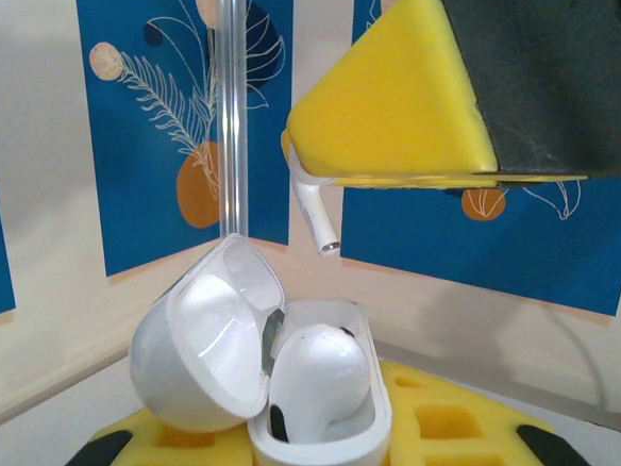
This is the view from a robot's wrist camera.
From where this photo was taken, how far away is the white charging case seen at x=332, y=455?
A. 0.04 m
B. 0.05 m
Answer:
B
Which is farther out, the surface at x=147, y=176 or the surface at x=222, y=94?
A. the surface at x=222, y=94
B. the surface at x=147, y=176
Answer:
A
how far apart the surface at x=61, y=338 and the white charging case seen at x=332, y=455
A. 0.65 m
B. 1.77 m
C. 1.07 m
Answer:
A
